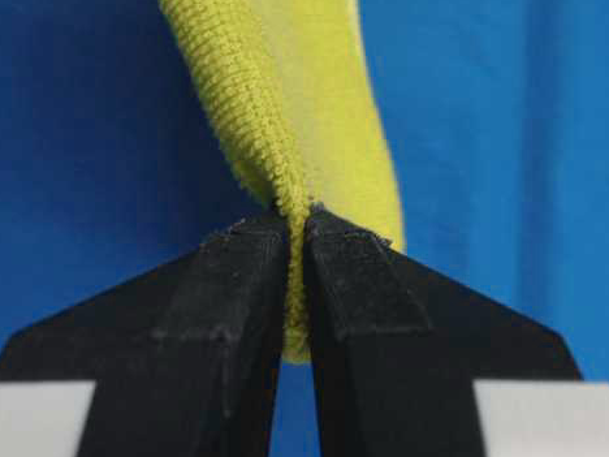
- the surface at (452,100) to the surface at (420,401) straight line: 0.224 metres
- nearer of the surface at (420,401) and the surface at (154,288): the surface at (420,401)
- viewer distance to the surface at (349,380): 0.091 metres
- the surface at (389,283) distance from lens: 0.112 metres
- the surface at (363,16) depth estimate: 0.290 metres
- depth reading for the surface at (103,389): 0.082 metres
